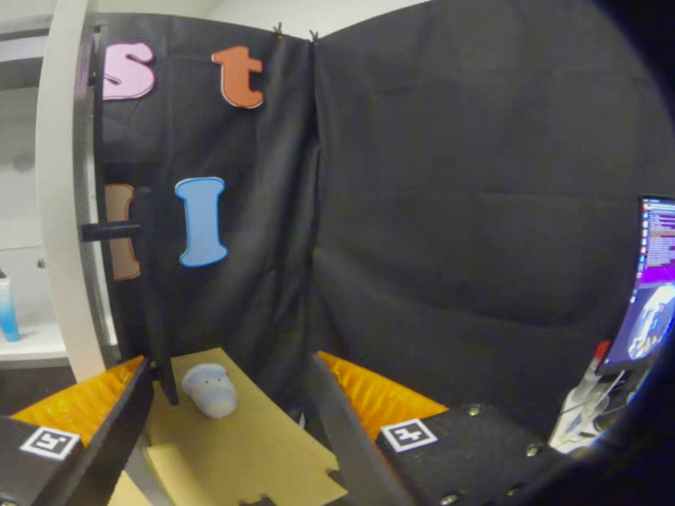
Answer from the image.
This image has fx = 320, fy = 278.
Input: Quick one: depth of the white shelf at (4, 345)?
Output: That's 11.7 inches.
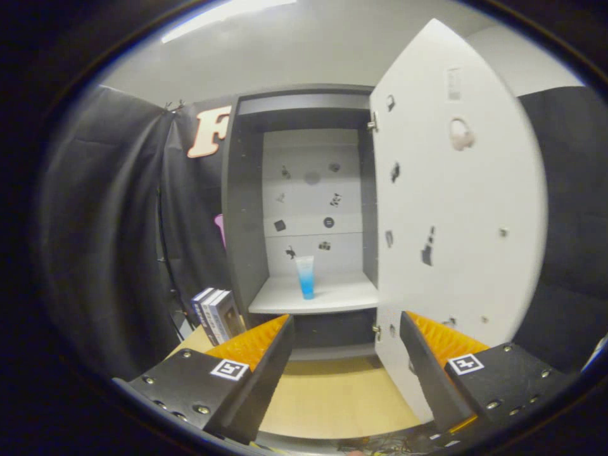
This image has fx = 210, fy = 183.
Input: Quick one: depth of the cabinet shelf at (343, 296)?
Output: That's 20.7 inches.
